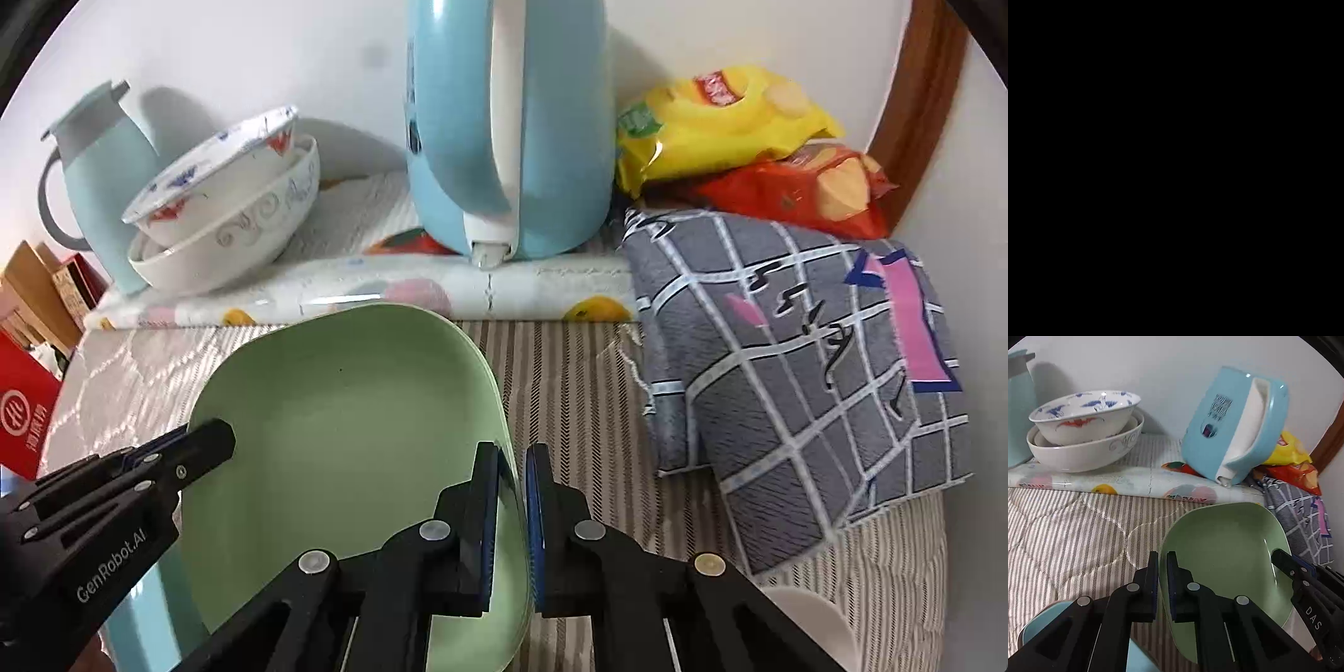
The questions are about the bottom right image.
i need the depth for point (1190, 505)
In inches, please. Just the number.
9.5
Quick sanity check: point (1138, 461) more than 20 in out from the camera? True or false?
False
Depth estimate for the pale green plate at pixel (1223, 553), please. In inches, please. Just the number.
6.1
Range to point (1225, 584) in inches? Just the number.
5.6
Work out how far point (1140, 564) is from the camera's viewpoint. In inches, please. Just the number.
6.8
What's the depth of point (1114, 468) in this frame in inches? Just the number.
9.0
